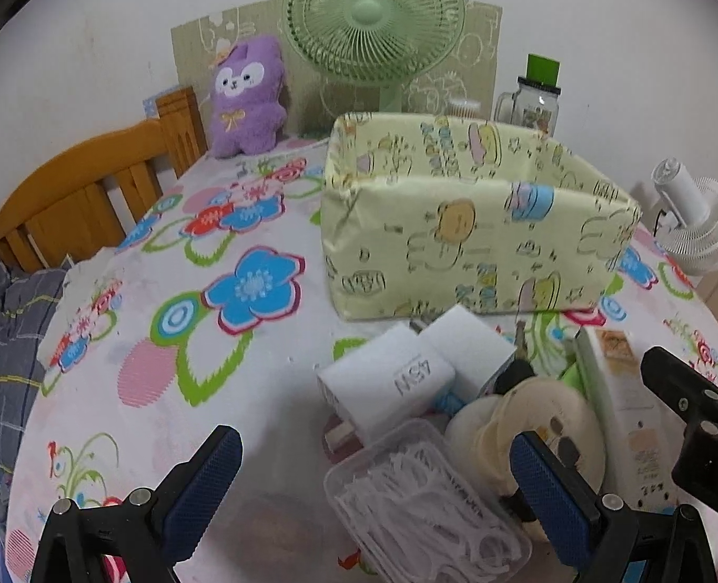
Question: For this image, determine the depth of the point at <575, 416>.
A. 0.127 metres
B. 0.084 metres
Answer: A

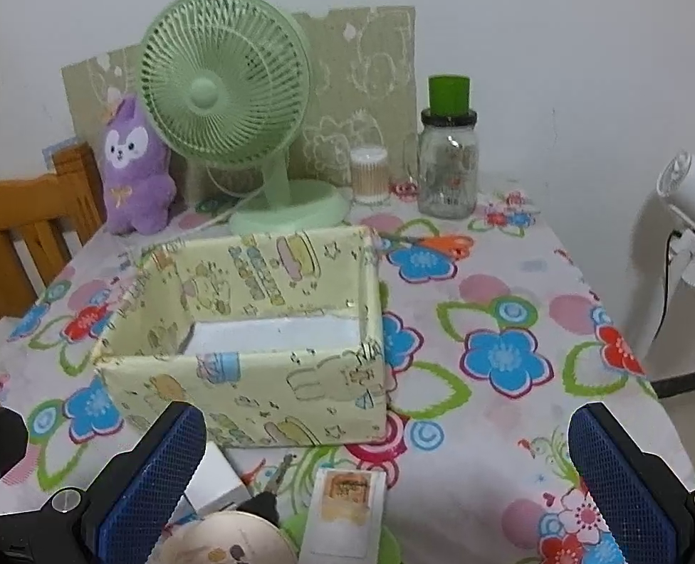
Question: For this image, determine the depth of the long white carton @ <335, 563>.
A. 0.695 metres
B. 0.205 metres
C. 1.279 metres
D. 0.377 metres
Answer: B

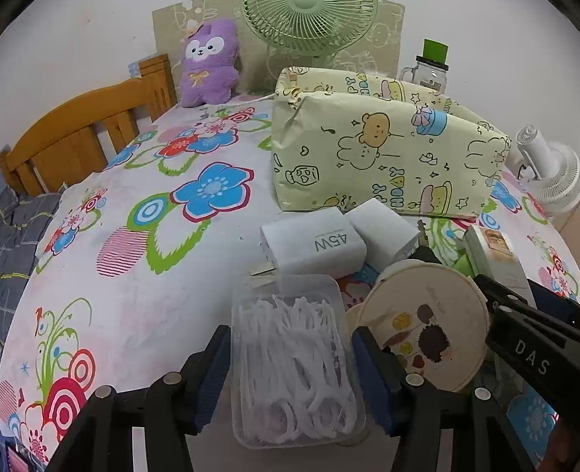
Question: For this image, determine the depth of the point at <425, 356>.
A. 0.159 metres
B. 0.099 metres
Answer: B

